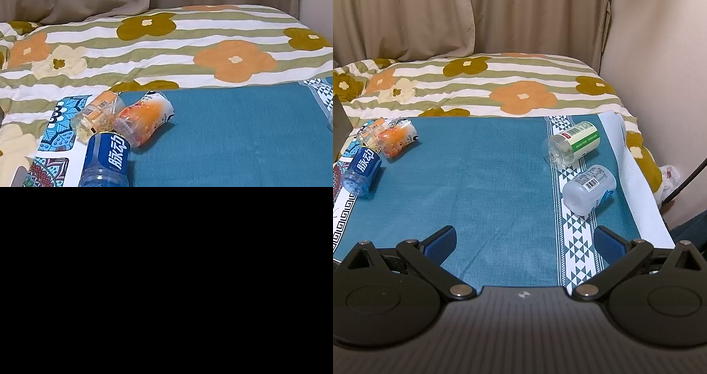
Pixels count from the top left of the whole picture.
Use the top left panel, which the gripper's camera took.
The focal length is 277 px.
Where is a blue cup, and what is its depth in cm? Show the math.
Location: (106, 166)
Edges: (83, 165), (127, 174)
Apparent span = sqrt((127 - 83)**2 + (174 - 165)**2) = 45 px
Physical span ~ 5.7 cm
Distance from the camera = focal length * physical span / apparent span = 277 * 5.7 / 45 = 35.1 cm
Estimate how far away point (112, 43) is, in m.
1.076
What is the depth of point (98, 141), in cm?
35.4
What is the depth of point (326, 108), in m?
0.462
